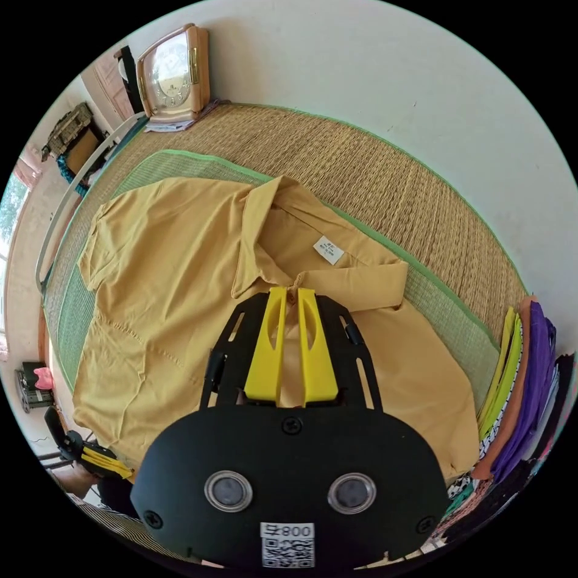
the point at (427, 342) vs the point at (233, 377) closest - the point at (233, 377)
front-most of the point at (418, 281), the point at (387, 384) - the point at (387, 384)
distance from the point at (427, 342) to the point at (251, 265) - 24cm
